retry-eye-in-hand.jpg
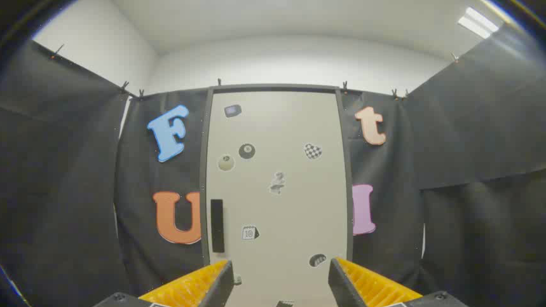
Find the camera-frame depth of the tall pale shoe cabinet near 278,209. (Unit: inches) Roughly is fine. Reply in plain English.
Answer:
Maybe 19 in.
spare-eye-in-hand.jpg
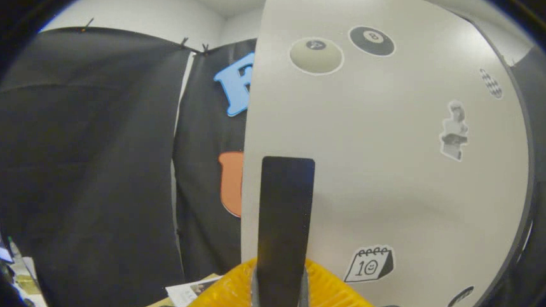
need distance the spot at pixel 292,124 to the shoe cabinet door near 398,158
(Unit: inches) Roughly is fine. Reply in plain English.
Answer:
Close to 4 in.
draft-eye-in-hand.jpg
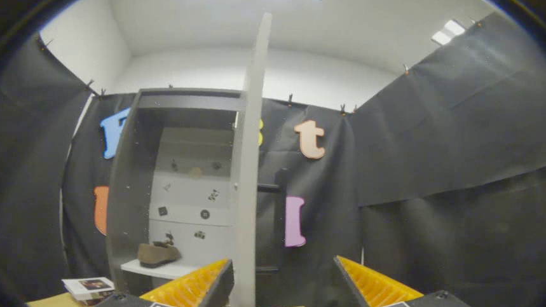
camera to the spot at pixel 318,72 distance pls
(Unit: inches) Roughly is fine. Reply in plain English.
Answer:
It's roughly 79 in from the lens.
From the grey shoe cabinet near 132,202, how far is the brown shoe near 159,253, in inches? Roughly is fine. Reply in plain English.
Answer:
Looks like 9 in.
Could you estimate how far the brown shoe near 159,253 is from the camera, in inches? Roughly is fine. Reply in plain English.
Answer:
20 in, roughly.
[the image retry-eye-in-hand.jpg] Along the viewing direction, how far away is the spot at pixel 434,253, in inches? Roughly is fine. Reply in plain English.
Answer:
Roughly 29 in from the viewpoint.
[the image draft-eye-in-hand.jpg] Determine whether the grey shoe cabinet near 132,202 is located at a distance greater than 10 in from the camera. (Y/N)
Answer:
Y
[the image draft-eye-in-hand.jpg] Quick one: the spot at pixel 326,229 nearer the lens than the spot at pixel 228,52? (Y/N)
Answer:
Y
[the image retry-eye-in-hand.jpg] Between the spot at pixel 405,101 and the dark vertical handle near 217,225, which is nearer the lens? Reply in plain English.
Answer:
The dark vertical handle near 217,225 is closest.
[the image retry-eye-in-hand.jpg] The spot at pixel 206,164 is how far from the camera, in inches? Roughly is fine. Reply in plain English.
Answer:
20 in from the camera.
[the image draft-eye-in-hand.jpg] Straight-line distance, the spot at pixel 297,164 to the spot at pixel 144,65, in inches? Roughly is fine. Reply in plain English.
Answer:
I'd say 86 in.
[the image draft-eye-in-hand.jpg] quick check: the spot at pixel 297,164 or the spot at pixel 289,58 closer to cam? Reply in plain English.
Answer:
The nearer one is the spot at pixel 297,164.
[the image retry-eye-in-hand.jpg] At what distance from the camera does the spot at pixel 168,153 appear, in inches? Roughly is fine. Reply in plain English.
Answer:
Roughly 44 in.
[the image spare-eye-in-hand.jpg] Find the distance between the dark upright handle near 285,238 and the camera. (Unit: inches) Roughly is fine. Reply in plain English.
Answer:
Somewhere near 5 in.
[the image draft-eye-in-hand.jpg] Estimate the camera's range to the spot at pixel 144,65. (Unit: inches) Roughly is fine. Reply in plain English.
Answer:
About 74 in from the camera.
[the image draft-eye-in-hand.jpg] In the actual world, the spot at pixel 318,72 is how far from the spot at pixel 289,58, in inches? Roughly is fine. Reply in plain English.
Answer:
My estimate is 14 in.
